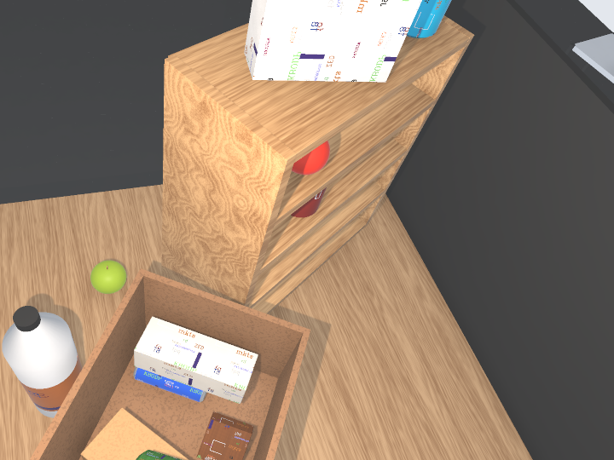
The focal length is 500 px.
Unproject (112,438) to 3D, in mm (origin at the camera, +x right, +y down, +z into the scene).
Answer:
(-306, 328, 790)

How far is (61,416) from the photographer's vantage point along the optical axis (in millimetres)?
676

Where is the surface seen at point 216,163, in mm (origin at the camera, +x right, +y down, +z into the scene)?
(-124, -92, 686)

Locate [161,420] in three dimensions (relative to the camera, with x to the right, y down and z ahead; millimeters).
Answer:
(-262, 343, 906)

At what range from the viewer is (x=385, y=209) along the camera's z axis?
52.71 inches

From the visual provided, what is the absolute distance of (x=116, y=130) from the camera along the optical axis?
2450 mm

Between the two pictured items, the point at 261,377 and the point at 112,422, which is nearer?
the point at 112,422

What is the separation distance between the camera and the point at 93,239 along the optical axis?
1.085m

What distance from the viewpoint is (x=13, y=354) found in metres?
0.679

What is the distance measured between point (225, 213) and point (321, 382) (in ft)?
1.509

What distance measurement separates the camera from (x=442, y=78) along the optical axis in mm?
921

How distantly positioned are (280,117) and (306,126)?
1.37 inches

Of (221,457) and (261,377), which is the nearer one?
(221,457)

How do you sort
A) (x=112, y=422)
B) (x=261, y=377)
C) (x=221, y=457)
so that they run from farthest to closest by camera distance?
1. (x=261, y=377)
2. (x=221, y=457)
3. (x=112, y=422)

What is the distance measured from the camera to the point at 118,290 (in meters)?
1.008

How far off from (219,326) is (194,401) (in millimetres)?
164

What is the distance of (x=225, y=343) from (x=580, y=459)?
677 mm

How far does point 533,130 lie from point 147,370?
2.655 ft

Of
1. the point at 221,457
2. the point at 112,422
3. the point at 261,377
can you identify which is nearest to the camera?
the point at 112,422

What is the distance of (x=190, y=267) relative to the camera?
93.7 centimetres

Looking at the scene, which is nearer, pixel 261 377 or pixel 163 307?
pixel 163 307

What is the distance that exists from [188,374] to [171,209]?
0.285 meters

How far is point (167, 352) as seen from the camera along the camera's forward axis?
0.860 m
